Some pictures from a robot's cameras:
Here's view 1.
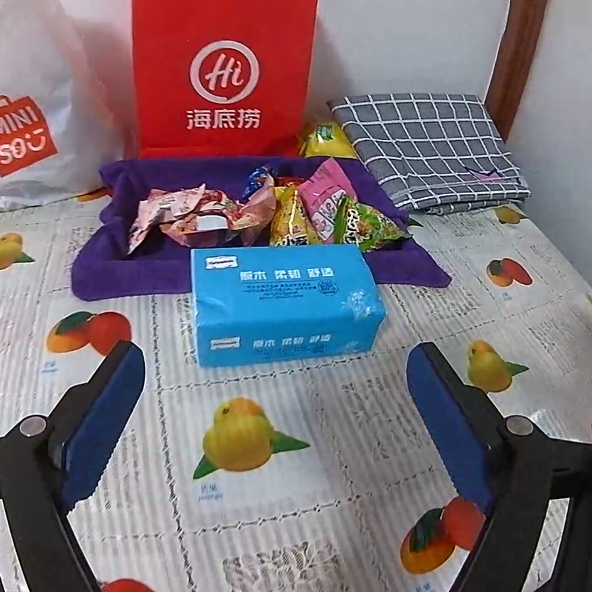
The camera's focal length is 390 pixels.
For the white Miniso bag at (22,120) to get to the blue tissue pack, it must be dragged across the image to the right.
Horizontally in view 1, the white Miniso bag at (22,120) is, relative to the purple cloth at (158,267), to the left.
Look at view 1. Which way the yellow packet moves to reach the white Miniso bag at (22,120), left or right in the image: left.
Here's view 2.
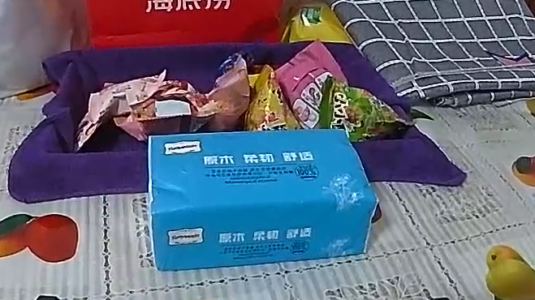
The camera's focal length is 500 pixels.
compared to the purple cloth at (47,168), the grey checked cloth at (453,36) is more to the right in this shot.
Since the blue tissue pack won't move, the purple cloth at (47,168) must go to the right in the image to meet it.
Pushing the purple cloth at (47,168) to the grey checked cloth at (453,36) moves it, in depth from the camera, farther
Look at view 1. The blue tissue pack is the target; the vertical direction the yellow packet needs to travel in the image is down.
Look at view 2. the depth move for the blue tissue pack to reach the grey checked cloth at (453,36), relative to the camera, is farther
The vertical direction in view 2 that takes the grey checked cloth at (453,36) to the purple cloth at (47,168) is down.
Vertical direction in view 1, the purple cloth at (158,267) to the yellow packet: up.
